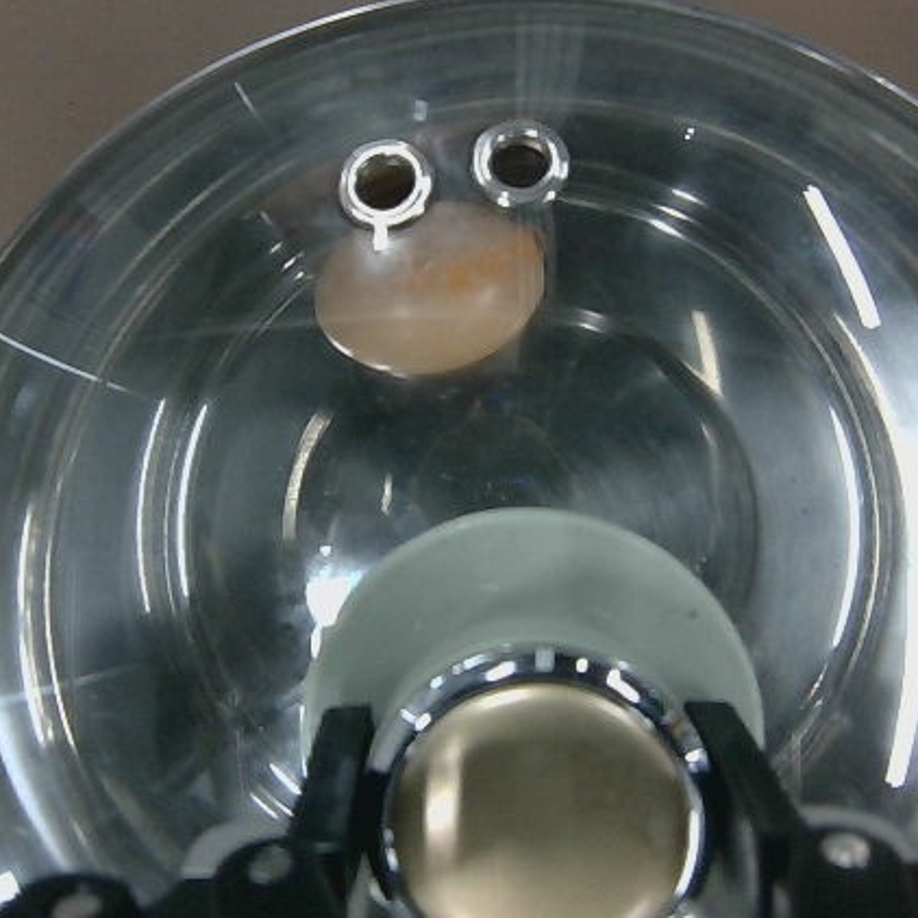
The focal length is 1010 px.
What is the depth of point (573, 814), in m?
0.13
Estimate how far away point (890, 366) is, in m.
0.23
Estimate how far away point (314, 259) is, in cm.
23.6
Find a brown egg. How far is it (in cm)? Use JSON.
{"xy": [429, 296], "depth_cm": 24.3}
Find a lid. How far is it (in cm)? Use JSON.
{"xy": [642, 270], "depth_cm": 24.3}
